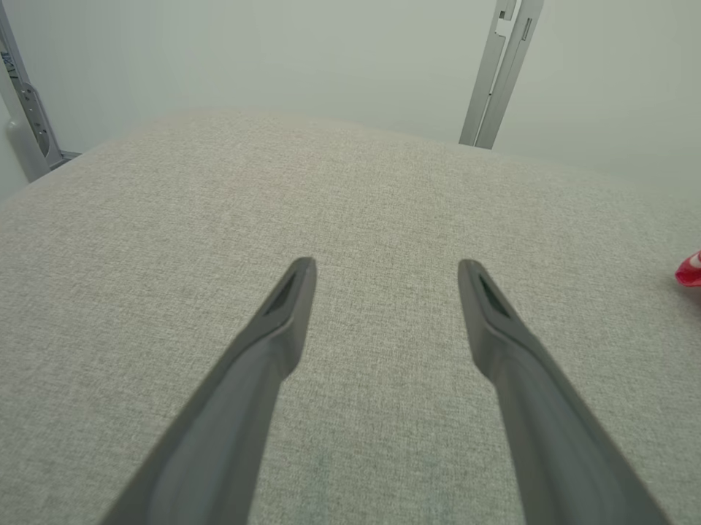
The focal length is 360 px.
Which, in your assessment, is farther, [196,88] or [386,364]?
[196,88]

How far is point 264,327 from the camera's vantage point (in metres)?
0.083

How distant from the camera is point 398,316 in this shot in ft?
0.701

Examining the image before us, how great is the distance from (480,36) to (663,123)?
394 mm

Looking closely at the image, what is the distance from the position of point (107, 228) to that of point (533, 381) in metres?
0.285

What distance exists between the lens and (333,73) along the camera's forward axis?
68.4 cm

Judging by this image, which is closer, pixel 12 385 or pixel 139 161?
pixel 12 385

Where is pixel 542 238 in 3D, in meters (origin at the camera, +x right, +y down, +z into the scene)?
(0.158, -0.020, 0.279)

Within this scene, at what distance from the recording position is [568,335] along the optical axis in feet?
0.691

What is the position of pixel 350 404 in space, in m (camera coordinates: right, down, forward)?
(0.000, 0.070, 0.178)

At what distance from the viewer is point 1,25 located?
2.373ft

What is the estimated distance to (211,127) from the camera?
15.94 inches

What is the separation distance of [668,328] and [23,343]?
381 mm

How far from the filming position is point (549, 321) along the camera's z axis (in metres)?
0.218

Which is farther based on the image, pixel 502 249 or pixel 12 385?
pixel 502 249

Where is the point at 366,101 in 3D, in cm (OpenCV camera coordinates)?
(3.2, -32.7, 70.6)

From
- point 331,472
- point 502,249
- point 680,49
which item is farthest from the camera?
point 680,49

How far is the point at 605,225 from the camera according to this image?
30.2 centimetres

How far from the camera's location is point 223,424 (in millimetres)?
67

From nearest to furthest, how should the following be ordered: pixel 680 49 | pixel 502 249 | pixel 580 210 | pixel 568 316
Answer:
1. pixel 568 316
2. pixel 502 249
3. pixel 580 210
4. pixel 680 49

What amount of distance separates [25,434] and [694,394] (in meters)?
0.341

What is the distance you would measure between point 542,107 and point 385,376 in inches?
27.01

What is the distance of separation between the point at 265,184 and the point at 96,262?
13.5 cm
